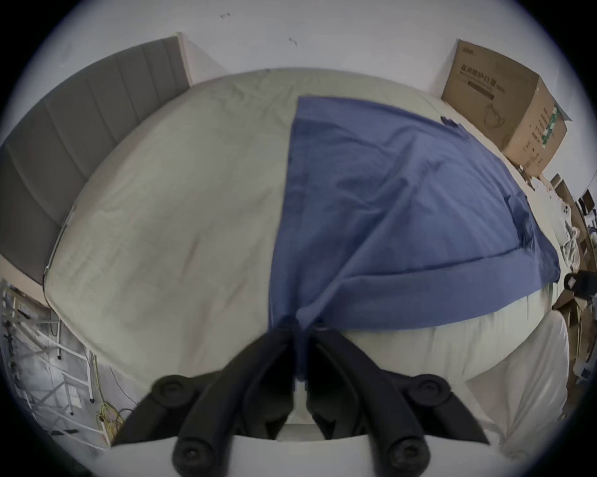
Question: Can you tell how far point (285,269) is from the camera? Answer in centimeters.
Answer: 13.8

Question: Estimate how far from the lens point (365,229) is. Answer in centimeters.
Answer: 16.2

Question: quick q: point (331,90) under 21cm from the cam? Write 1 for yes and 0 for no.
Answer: 0

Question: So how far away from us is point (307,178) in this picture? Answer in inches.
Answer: 7.5

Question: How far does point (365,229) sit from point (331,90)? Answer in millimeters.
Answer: 460

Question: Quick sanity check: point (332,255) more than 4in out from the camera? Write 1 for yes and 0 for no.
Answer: 1

